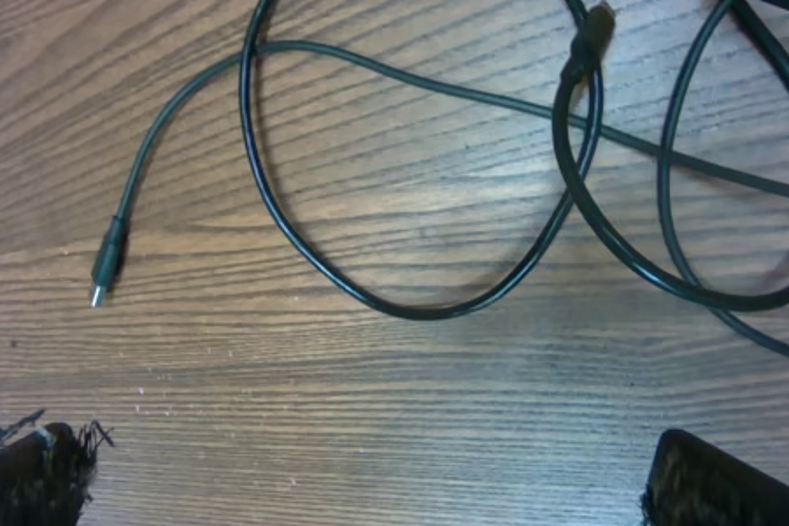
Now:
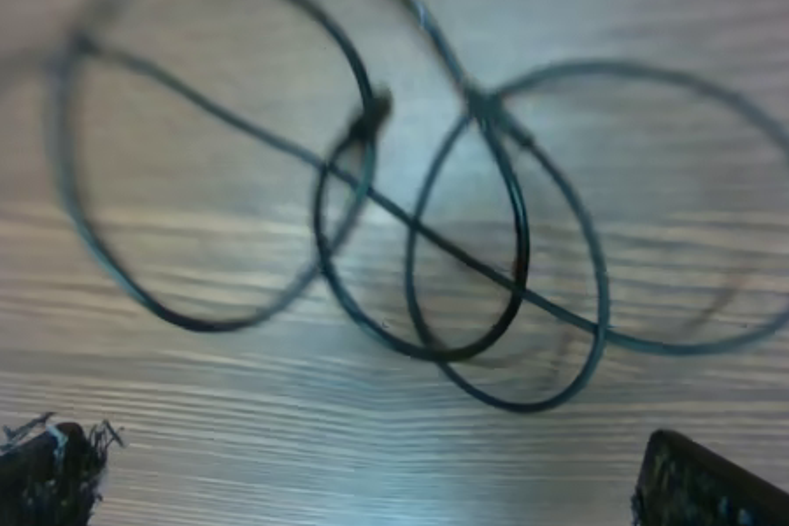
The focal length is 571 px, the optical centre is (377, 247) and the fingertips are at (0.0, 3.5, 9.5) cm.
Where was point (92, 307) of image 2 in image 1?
[312, 310]
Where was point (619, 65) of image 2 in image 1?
out of view
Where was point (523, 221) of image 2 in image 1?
out of view
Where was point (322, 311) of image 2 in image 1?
[566, 279]
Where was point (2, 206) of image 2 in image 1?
[212, 221]
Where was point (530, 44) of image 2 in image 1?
out of view
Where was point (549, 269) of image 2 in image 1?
out of view
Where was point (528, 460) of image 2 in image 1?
out of view
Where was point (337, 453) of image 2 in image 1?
[598, 441]
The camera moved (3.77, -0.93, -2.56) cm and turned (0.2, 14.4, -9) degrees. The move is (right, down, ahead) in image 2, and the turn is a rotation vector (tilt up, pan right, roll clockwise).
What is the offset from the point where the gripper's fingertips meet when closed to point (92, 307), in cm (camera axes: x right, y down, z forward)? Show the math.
Same point in image 1: (312, 310)
Lens distortion: small
With the camera's turn undone = (312, 310) rotated by (-0.2, -14.4, 9) degrees = (149, 293)
Disparity in x = 149 - 92 = 57 px
Pixels from centre = 149 - 377 = -228 px
Depth = (focal length × move right - pixels from centre × move ahead) / disparity = (571 × 3.77 - (-228) × (-2.56)) / 57 = (2152.67 - 583.68) / 57 = 1568.99 / 57 = 27.5 cm
Right of the camera = (x - centre x) × depth / focal length = (92 - 377) × 27.5 / 571 = -13.7 cm
Down from the camera = (y - centre y) × depth / focal length = (307 - 247) × 27.5 / 571 = 2.9 cm
From the fingertips = (right, down, depth) - fingertips = (-13.7, 2.9, 27.5) - (0.0, 3.5, 9.5) = (-13.7, -0.6, 18.0) cm
Between the fingers? no
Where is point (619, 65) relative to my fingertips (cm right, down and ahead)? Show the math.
Same point in image 1: out of view, so can't triangulate
Estimated depth ≈ 23.5 cm
Right of the camera = (x - centre x) × depth / focal length = (619 - 377) × 23.5 / 571 = 10.0 cm
Down from the camera = (y - centre y) × depth / focal length = (65 - 247) × 23.5 / 571 = -7.5 cm
From the fingertips = (right, down, depth) - fingertips = (10.0, -7.5, 23.5) - (0.0, 3.5, 9.5) = (10.0, -11.0, 14.0) cm
Between the fingers? no
